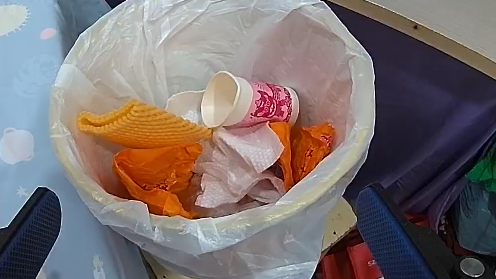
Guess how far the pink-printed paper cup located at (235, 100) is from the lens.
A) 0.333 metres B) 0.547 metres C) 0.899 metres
A
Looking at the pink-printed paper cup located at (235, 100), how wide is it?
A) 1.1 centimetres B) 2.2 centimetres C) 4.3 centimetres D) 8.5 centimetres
C
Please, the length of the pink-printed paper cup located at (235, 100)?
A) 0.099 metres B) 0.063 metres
A
